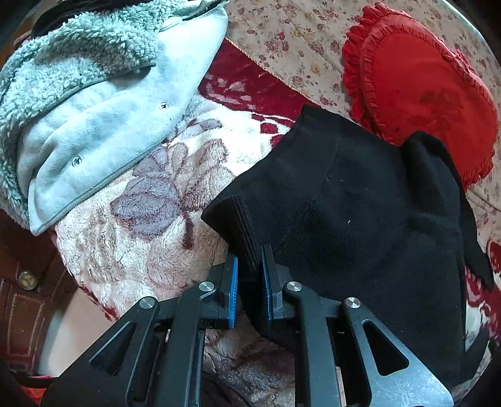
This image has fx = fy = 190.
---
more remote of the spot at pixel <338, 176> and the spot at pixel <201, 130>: spot at pixel <201, 130>
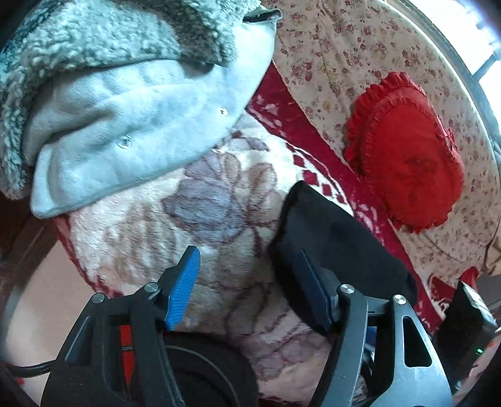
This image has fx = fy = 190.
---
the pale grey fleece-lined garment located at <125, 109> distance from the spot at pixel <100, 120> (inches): 1
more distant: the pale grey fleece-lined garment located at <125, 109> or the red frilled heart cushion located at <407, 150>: red frilled heart cushion
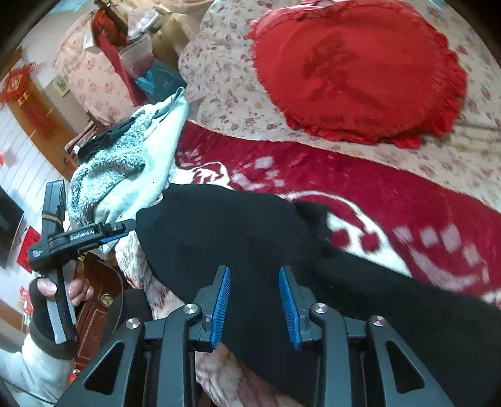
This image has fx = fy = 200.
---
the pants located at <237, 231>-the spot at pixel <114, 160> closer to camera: pants located at <237, 231>
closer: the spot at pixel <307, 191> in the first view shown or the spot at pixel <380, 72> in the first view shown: spot at pixel <307, 191> in the first view shown
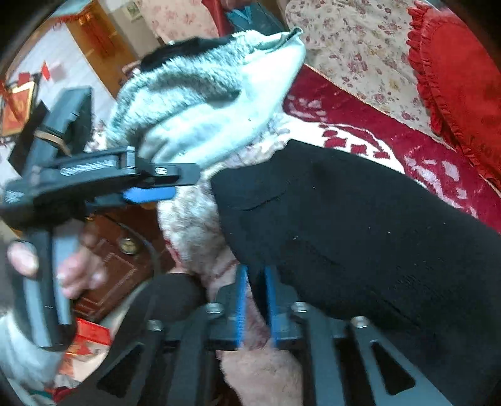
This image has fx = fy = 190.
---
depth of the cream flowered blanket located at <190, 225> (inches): 9
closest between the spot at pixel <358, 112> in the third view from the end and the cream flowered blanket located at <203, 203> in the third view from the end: cream flowered blanket located at <203, 203> in the third view from the end
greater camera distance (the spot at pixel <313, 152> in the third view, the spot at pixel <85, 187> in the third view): spot at pixel <85, 187> in the third view
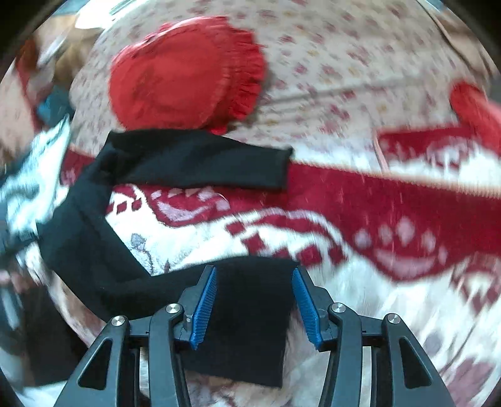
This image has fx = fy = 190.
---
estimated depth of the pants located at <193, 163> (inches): 10
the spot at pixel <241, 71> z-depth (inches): 11
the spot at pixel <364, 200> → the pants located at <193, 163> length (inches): 9
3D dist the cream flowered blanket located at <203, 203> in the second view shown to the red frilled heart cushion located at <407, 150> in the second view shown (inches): 17
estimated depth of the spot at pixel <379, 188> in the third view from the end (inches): 7
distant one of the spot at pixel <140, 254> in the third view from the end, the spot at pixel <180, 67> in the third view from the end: spot at pixel <180, 67> in the third view from the end
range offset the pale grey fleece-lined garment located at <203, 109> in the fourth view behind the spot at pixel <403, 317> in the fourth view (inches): 8
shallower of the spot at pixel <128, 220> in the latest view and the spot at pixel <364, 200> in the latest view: spot at pixel <364, 200> in the latest view
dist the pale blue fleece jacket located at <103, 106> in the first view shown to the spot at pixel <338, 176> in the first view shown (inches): 10
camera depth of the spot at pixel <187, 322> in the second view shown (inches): 6
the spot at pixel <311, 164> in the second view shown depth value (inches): 11
